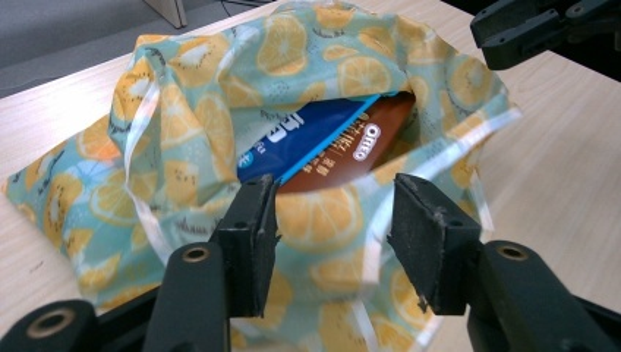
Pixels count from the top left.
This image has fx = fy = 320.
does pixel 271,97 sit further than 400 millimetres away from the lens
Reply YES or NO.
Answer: NO.
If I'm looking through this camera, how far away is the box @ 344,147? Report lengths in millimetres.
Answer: Roughly 241 millimetres from the viewpoint.
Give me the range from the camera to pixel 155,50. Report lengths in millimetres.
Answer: 217 millimetres, roughly.
